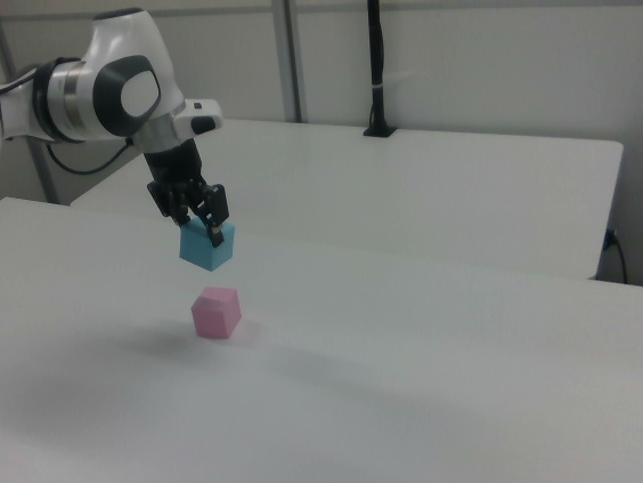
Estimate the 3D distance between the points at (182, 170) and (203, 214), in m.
0.08
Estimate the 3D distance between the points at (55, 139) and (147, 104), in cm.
13.7
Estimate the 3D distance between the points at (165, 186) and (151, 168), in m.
0.06
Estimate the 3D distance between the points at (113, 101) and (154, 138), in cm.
12.2
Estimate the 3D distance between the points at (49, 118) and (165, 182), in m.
0.19
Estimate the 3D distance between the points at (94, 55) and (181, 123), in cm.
14.8
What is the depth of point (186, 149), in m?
0.97
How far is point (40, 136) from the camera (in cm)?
88.7
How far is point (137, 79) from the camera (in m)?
0.84
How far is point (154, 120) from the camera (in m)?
0.92
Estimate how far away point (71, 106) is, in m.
0.83
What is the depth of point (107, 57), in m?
0.83
